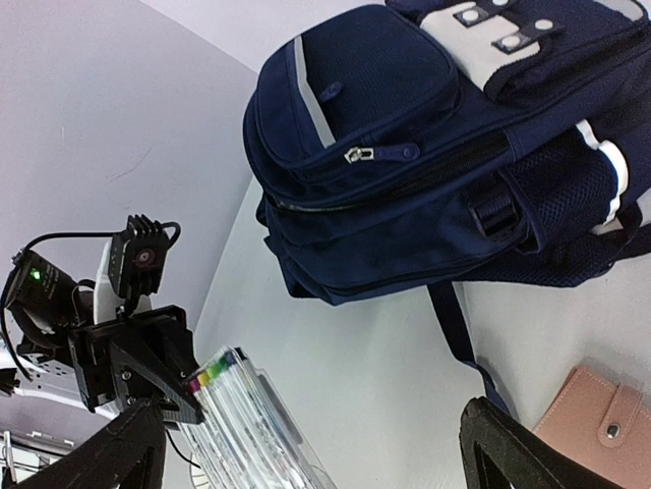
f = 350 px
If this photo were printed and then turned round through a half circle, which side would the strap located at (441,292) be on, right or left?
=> left
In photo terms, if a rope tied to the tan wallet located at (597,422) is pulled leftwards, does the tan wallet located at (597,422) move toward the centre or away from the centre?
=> toward the centre
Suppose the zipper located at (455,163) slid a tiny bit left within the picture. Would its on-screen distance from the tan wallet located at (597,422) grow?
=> yes
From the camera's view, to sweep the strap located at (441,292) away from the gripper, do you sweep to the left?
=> no
